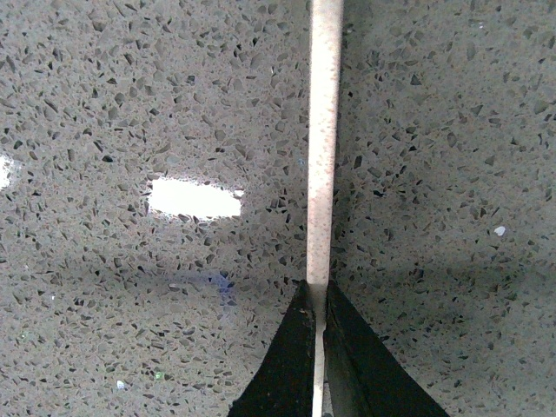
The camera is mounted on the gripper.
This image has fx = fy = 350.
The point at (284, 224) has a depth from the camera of 0.101 m.
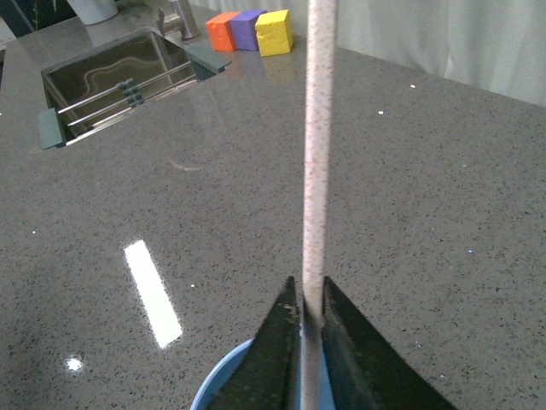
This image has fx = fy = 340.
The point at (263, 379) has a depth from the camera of 0.062 m.
